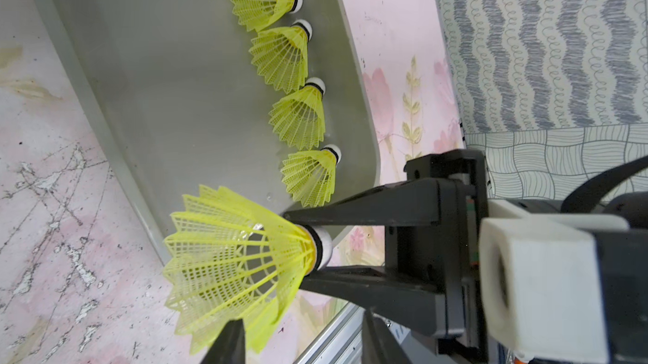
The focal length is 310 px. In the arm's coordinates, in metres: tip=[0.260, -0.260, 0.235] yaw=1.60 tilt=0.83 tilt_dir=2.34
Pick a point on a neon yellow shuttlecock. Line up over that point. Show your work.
Neon yellow shuttlecock: pixel (244, 256)
Going straight down, the gripper lands at: (229, 291)
Gap right in the image ≈ 0.006 m
Gap up in the image ≈ 0.014 m
Image right, in the arm's axes = (cos(yaw), sin(yaw)) = (cos(1.60), sin(1.60)) = (-0.029, 1.000)
Image up, in the arm's axes = (-sin(yaw), cos(yaw)) = (-1.000, -0.029)
Move = gap right · image right + gap up · image up = 0.006 · (-0.029, 1.000) + 0.014 · (-1.000, -0.029) = (-0.014, 0.006) m
Goal = tip + move = (0.260, -0.260) + (-0.014, 0.006) = (0.246, -0.254) m
Distance to move = √((-0.014)² + 0.006²) = 0.015 m
Lined up before moving (within 0.02 m)? 0.015 < 0.02, so yes
